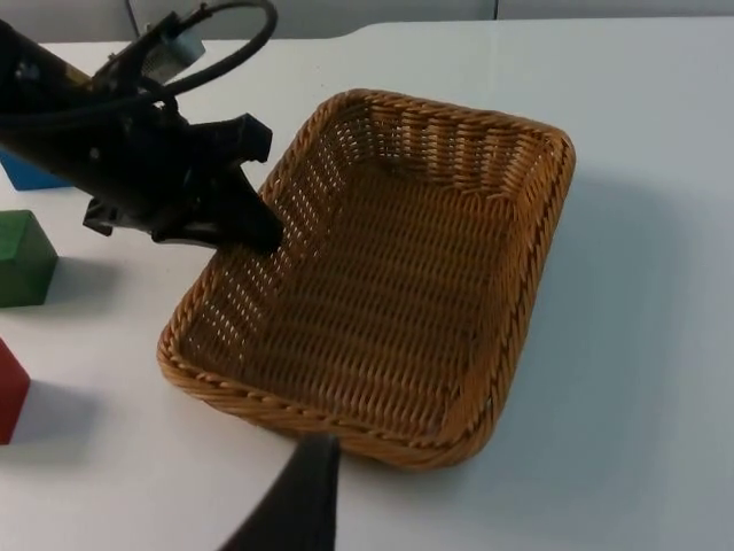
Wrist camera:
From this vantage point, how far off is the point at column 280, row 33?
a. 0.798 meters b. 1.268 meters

a.

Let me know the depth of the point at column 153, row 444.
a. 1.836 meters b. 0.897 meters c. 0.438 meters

c.

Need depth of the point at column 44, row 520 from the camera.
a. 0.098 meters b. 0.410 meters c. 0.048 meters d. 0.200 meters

b.

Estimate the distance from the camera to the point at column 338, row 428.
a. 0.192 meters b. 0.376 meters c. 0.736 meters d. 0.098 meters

b.

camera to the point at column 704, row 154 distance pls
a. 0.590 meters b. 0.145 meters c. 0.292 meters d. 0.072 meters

a.

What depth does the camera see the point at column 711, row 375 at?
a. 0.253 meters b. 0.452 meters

b.

